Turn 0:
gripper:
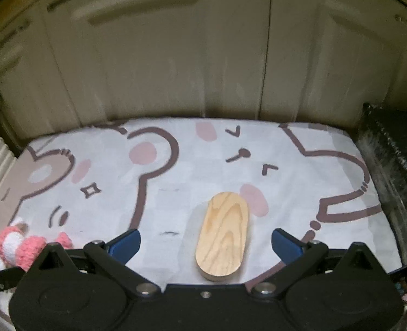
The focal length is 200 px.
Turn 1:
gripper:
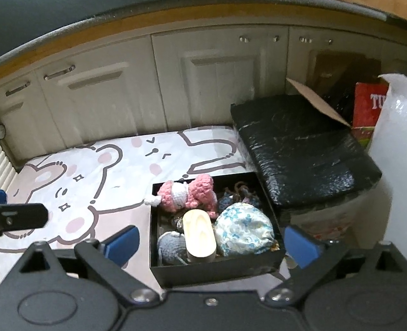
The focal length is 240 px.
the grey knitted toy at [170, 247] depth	34.1 centimeters
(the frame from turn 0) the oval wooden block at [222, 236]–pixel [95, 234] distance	15.1 centimeters
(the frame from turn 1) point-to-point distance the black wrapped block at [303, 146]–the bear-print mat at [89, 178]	52.4 centimeters
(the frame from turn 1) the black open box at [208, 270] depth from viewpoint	31.2 centimeters
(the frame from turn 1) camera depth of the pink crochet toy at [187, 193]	40.1 centimeters
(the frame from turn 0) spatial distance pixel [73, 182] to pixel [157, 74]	21.1 centimeters
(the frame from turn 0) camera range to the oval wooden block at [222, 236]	18.0 centimeters
